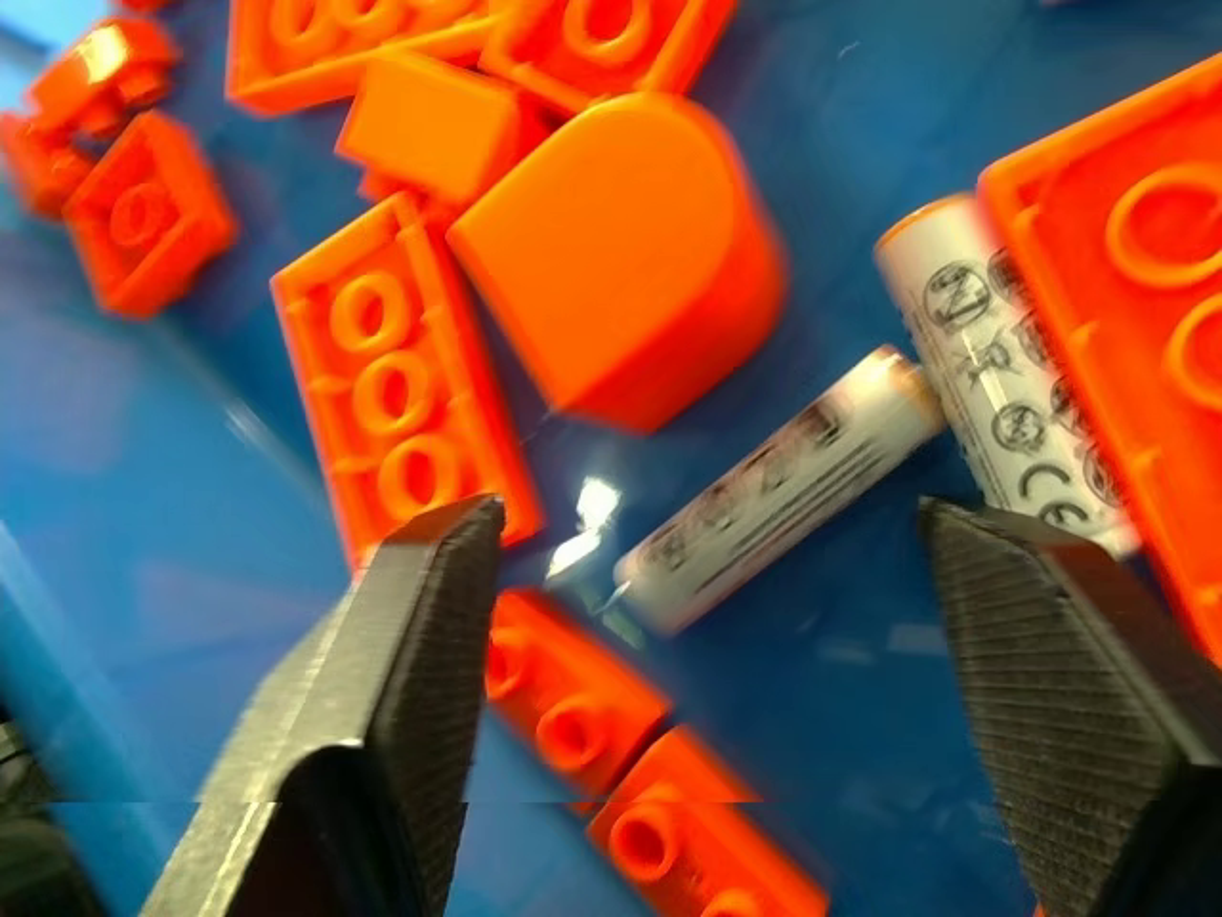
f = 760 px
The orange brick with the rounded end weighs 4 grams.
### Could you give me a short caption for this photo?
A gripper reaches toward two white batteries among scattered orange toy bricks.

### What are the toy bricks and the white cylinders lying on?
They are lying on a shiny blue surface.

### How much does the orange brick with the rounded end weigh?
It weighs 4 grams.

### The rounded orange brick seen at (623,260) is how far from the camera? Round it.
4 in.

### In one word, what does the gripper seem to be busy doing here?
Picking

